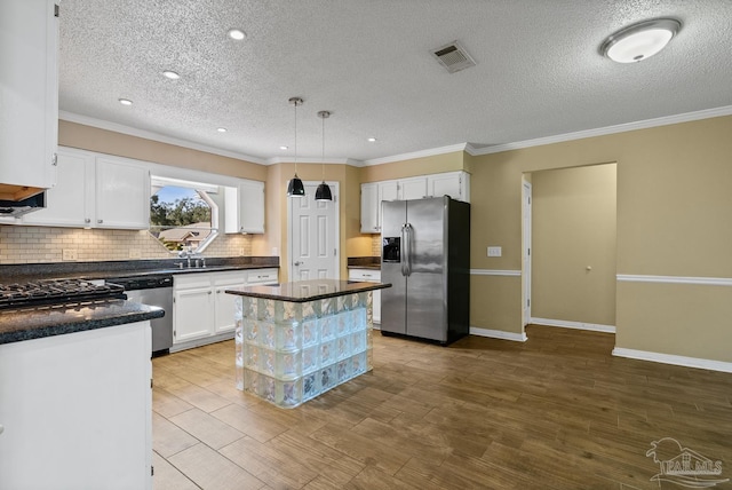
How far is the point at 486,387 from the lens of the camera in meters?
3.06

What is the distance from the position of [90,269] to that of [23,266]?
0.53 metres

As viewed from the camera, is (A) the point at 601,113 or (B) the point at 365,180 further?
(B) the point at 365,180

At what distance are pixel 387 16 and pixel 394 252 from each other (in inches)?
120

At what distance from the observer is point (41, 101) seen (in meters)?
1.26

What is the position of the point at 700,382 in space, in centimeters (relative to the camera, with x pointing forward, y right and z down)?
(315, 301, 124)

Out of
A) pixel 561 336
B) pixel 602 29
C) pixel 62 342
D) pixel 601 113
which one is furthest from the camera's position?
pixel 561 336

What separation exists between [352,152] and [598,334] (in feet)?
14.1

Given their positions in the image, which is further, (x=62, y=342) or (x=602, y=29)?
(x=602, y=29)

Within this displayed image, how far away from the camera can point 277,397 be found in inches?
108

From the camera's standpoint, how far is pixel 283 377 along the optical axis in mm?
2742

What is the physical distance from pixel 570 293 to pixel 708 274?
6.00 feet

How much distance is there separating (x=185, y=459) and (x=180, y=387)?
3.82ft

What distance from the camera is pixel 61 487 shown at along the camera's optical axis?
1.21m

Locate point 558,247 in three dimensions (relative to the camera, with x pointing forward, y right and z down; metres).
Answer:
(5.36, 2.96, 0.04)

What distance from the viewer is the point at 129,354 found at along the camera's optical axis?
139 centimetres

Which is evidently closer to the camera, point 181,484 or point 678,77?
point 181,484

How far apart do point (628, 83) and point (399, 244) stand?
9.28ft

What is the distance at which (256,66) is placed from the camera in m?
2.64

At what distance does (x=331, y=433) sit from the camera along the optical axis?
2.32 metres

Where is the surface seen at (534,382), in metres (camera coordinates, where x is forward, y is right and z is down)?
(3.15, 1.52, 1.24)

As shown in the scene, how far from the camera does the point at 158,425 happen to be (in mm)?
2422

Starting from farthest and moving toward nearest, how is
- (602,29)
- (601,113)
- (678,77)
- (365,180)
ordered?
(365,180)
(601,113)
(678,77)
(602,29)
